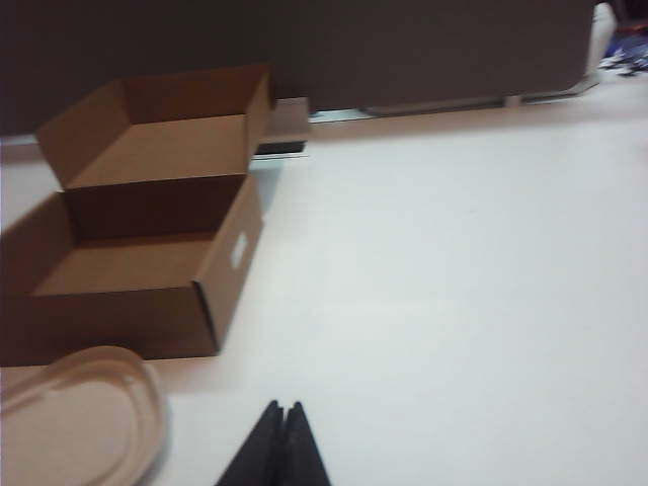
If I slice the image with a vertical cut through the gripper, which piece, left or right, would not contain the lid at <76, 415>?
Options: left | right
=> right
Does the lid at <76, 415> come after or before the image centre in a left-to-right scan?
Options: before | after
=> before
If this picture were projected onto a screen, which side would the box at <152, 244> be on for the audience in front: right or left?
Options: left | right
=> left
